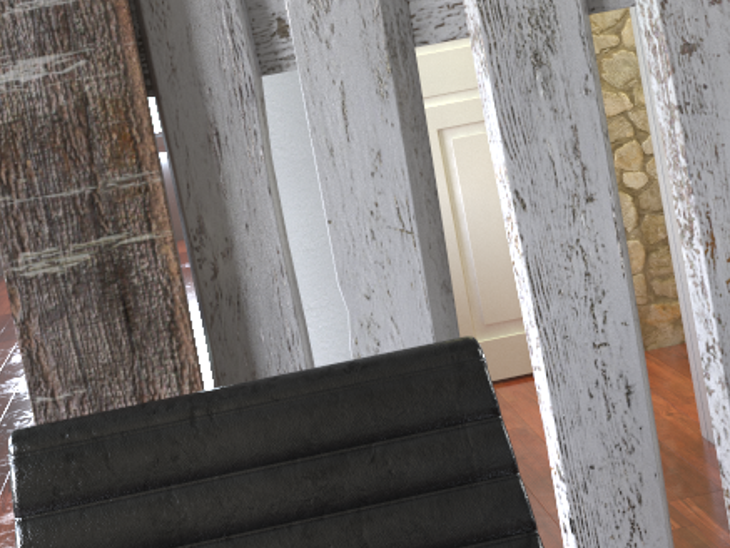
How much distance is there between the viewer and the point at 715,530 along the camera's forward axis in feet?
11.7

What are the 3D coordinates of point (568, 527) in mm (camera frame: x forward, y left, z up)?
(1687, -227, -281)

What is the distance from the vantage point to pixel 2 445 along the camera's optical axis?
5.72 m

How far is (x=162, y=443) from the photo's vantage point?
127cm

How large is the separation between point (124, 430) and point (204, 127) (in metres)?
0.41

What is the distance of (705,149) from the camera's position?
5.38ft

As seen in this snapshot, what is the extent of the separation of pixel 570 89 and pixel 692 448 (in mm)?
2751

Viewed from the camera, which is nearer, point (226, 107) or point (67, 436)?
point (67, 436)

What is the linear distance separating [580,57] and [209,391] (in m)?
0.59

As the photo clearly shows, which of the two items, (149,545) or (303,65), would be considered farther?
(303,65)

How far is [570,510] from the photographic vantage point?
1.68 m

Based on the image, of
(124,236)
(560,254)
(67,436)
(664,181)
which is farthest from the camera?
(664,181)

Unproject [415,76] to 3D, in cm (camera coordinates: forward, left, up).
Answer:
(160, -5, 22)

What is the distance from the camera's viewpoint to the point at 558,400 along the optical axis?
1660mm

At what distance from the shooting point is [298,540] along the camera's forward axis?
1.28 m

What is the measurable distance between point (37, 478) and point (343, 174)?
505 mm

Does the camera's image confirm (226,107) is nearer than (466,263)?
Yes

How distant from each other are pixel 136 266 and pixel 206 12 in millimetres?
278

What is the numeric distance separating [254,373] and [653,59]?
56 cm

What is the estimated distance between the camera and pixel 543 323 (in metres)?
1.64

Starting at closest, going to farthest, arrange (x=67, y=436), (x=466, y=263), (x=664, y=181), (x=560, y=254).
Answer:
(x=67, y=436)
(x=560, y=254)
(x=664, y=181)
(x=466, y=263)

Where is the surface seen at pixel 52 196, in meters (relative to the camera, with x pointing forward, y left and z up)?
(1.52, 0.32, 0.08)

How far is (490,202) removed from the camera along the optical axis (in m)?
5.17
